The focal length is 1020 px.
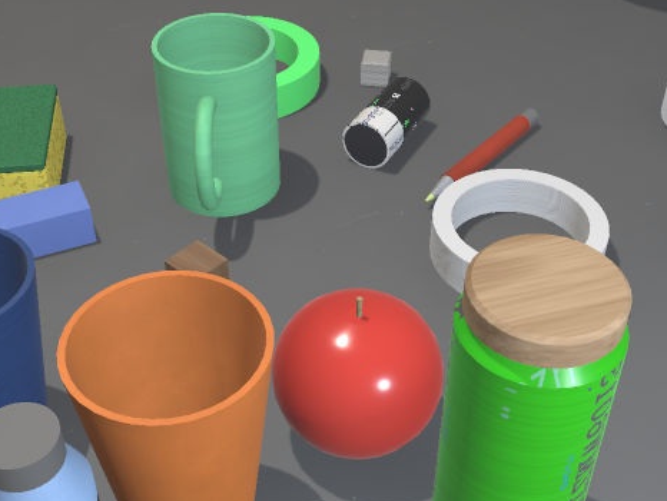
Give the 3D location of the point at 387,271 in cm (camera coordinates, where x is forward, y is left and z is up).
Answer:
(57.0, -3.0, -1.2)

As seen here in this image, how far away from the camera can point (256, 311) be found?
0.401m

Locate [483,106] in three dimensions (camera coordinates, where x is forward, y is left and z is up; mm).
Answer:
(699, -102, 98)

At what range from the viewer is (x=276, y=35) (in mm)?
733

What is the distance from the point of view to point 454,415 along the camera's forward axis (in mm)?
383

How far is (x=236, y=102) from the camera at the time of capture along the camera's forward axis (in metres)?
0.558

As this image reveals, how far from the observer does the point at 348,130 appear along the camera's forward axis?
63.4 cm

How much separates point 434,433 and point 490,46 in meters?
0.373

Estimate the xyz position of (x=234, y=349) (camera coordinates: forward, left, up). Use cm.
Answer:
(42.6, 4.2, -4.2)

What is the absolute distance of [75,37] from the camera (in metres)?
0.770

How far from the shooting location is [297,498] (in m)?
0.453

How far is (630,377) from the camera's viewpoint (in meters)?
0.510

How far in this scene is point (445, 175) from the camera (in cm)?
61.9
